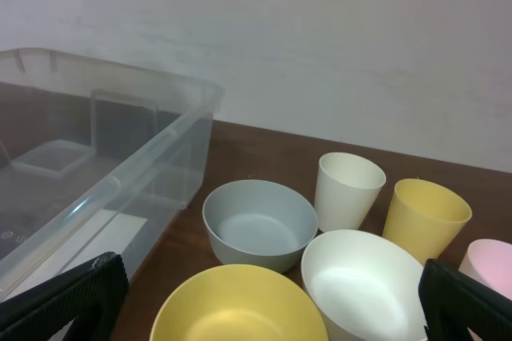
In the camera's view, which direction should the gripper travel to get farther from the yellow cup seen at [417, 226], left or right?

Left.

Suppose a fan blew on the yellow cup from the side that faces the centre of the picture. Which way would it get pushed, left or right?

Right.

